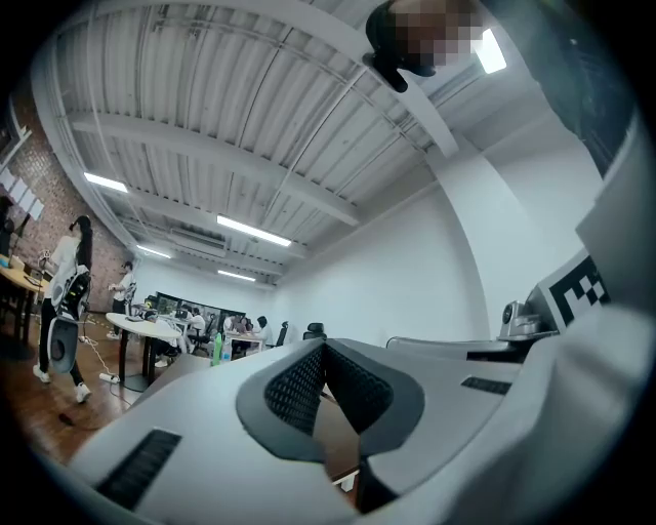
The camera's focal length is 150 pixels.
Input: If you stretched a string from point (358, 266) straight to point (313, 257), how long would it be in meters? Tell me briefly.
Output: roughly 1.36 m
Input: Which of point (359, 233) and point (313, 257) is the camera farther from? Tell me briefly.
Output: That would be point (313, 257).
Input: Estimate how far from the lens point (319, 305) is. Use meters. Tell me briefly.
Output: It's 2.92 m away.
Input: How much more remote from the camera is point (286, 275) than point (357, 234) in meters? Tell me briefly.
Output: Around 2.05 m deeper.
